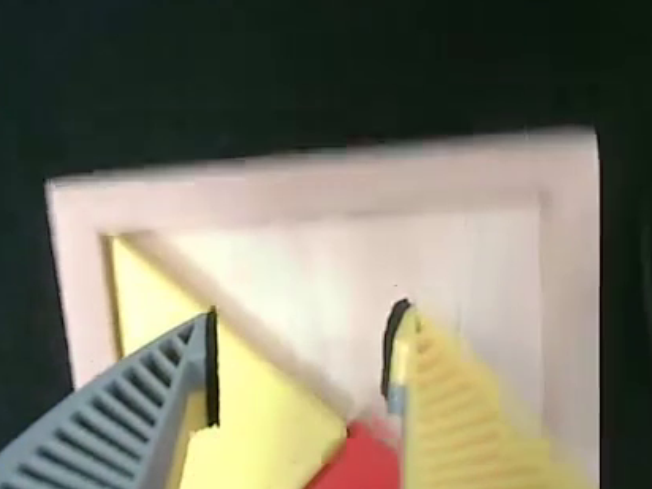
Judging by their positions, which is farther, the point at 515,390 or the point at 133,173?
the point at 515,390

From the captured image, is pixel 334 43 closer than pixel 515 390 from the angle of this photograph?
Yes

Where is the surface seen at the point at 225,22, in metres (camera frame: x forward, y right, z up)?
(0.149, -0.021, 0.047)

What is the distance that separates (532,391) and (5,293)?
0.12m

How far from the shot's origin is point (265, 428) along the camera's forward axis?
0.17m

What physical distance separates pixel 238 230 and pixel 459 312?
55 millimetres

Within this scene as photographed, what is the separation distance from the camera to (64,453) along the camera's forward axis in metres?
0.09

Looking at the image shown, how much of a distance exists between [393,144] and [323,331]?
0.149ft

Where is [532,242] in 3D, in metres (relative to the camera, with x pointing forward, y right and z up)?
(0.170, 0.047, 0.000)

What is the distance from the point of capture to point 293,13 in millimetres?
151

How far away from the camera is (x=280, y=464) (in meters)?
0.17

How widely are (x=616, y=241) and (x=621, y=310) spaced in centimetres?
1.7

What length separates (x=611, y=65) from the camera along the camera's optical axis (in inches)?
6.52

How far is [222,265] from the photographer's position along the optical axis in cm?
16.0

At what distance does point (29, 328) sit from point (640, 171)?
142 millimetres

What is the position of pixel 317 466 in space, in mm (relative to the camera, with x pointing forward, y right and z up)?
(172, -2, -52)

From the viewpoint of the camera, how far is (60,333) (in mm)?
157

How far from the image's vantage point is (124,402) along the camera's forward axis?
0.10 metres

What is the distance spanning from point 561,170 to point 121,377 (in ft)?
0.36

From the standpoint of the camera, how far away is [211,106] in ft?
0.50
